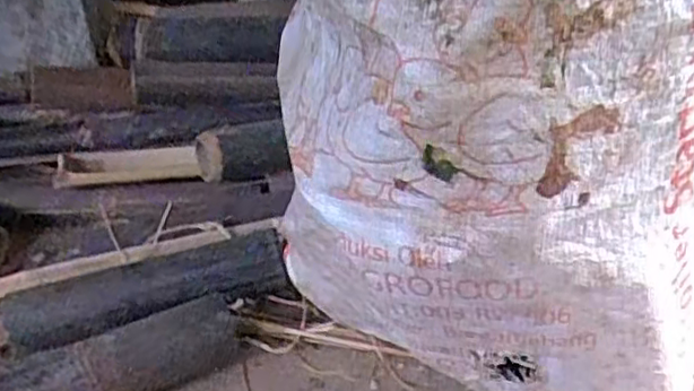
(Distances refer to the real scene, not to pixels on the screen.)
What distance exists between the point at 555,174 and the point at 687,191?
141 millimetres

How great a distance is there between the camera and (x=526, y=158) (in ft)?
1.50

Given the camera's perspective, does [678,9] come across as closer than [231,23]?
Yes

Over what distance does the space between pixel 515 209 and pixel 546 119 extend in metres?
0.07

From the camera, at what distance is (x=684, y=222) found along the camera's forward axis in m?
0.55

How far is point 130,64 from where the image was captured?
3.724 feet

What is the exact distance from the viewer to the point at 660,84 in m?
0.47

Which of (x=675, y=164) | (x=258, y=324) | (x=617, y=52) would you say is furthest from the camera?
(x=258, y=324)

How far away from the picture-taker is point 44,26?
1168 mm

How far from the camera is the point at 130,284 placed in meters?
0.83

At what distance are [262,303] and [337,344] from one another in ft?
0.34

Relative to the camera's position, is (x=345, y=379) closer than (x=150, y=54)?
Yes

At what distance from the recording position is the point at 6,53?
118.3 centimetres

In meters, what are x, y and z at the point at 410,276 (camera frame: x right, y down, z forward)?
(0.047, 0.059, 0.523)

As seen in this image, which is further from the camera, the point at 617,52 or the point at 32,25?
the point at 32,25

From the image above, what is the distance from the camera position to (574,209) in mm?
490

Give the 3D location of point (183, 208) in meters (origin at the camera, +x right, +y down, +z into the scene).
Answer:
(-0.220, 0.018, 0.983)

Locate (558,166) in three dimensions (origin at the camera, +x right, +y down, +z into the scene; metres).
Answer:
(0.140, -0.019, 0.466)

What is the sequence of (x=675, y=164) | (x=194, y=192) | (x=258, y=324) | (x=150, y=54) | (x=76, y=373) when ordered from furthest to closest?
1. (x=150, y=54)
2. (x=194, y=192)
3. (x=258, y=324)
4. (x=76, y=373)
5. (x=675, y=164)

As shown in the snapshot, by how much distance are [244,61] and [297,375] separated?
1.779 ft

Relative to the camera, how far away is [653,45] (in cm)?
45.6

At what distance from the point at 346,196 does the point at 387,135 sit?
0.07 meters

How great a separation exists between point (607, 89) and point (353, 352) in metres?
0.45
